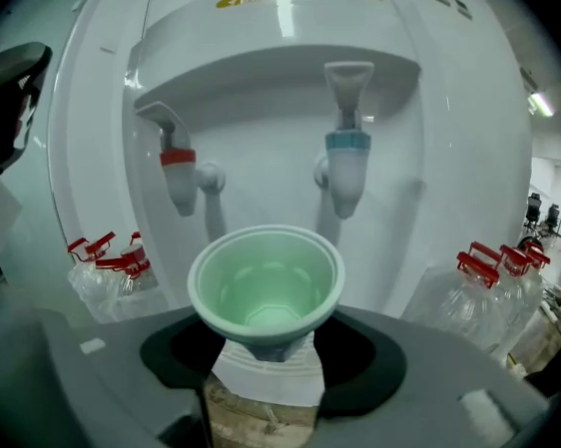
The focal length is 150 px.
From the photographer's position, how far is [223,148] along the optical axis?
12.0cm

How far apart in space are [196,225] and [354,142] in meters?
0.156

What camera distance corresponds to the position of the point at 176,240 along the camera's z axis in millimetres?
149

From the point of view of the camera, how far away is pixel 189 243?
0.153 metres

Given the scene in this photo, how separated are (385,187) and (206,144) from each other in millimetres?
163

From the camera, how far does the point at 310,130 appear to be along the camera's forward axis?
108 mm

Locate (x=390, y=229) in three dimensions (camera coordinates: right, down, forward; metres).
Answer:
(0.103, 0.005, 0.125)

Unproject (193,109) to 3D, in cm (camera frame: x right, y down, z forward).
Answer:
(-8.0, -10.9, 10.8)

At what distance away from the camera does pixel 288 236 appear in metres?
0.084

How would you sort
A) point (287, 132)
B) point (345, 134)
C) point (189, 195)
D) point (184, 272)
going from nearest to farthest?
1. point (345, 134)
2. point (189, 195)
3. point (287, 132)
4. point (184, 272)

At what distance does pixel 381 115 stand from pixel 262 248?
0.452 feet

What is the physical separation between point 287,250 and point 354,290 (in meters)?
0.114

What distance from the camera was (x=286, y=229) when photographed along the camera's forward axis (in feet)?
0.279

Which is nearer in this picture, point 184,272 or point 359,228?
point 359,228

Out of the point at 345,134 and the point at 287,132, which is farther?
the point at 287,132

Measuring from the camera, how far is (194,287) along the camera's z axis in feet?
0.183

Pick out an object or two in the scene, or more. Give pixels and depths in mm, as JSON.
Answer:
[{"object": "pale green cup", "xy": [267, 290], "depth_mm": 95}, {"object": "blue tap", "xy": [347, 163], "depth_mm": 69}, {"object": "red tap", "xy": [180, 179], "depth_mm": 84}]

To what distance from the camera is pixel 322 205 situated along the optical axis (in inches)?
5.05
